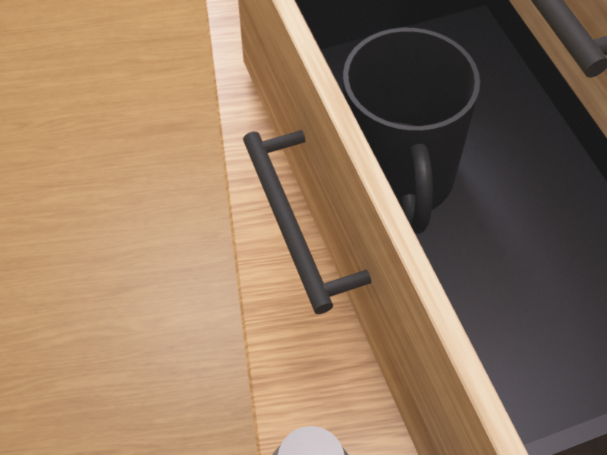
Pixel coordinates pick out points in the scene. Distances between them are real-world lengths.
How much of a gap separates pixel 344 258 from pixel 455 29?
0.243 m

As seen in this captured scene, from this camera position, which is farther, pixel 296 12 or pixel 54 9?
pixel 54 9

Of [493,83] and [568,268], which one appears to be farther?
[493,83]

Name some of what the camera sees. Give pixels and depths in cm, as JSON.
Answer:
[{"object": "mug", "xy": [413, 95], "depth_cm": 56.3}]

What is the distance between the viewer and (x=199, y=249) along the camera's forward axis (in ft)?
5.051

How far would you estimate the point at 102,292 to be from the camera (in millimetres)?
1492

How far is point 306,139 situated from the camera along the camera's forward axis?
500 mm

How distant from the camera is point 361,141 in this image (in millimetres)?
423

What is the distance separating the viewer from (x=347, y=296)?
1.749 feet

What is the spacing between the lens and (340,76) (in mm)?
617

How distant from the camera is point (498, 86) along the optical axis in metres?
0.613

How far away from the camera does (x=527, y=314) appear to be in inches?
20.23

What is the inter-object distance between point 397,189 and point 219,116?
161 mm

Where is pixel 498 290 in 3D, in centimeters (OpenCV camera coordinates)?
(12.2, 3.9, 52.3)

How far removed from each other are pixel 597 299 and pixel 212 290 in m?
1.037

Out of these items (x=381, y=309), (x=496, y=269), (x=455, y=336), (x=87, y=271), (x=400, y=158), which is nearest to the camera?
(x=455, y=336)

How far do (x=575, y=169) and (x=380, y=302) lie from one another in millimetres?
208

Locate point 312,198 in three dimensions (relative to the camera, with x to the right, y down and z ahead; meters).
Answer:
(0.006, -0.019, 0.534)
